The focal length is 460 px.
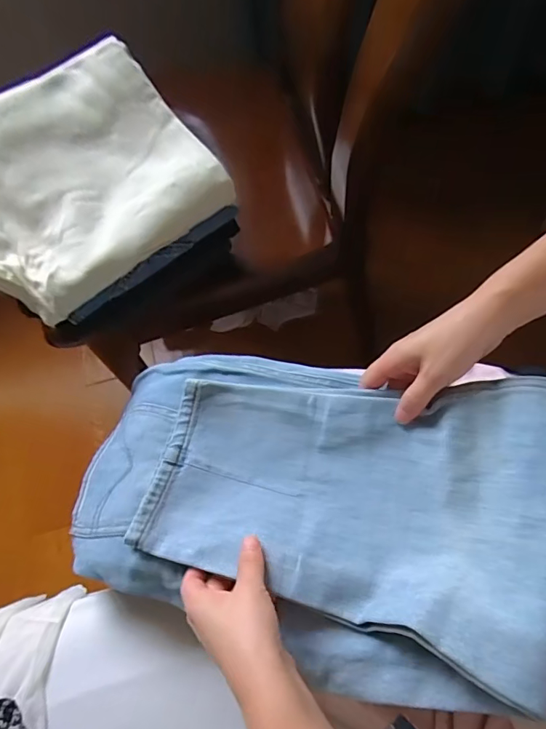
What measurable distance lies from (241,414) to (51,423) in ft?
2.62

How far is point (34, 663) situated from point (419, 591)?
37.0 cm

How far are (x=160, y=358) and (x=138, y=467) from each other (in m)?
0.69

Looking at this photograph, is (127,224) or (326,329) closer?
(127,224)

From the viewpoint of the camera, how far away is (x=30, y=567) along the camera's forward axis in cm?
92.6

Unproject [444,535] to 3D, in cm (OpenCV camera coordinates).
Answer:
(13.5, 13.6, 33.2)

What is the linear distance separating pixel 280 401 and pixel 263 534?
120mm

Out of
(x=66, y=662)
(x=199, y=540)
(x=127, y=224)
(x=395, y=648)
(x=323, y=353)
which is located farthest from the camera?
(x=323, y=353)

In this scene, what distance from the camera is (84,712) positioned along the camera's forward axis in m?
0.38

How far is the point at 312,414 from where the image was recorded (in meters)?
0.40

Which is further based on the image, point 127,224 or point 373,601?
point 127,224

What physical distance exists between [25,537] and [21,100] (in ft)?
2.63

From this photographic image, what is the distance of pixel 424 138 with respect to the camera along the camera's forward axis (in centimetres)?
75.9

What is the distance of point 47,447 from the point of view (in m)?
1.05

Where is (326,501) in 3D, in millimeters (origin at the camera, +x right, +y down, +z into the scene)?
(48, 122, 380)

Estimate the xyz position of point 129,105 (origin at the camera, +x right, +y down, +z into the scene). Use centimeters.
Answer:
(-15.1, -27.2, 56.8)

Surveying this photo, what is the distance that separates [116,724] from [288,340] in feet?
2.77

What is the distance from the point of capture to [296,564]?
340 mm

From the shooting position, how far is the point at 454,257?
97.1cm

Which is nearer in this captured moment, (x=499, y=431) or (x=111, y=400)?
(x=499, y=431)

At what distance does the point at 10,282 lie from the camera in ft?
1.63

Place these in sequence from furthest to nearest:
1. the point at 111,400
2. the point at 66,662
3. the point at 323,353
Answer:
the point at 323,353
the point at 111,400
the point at 66,662

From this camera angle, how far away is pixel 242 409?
42.6cm
